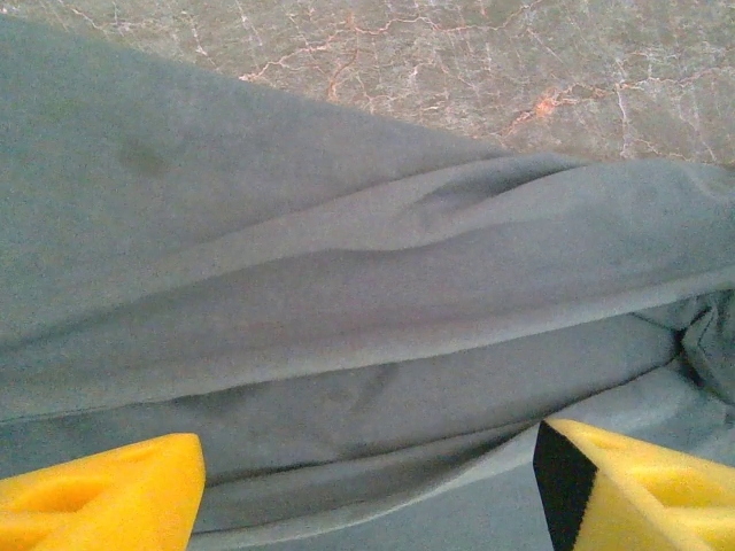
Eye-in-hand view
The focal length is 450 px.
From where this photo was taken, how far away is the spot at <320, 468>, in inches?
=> 7.3 inches
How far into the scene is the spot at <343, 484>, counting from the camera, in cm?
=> 18.8 centimetres
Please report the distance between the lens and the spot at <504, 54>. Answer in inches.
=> 9.5 inches
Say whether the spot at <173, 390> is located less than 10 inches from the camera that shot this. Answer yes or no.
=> yes
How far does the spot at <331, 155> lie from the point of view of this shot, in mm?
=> 200 millimetres
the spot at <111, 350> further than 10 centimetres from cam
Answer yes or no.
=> yes
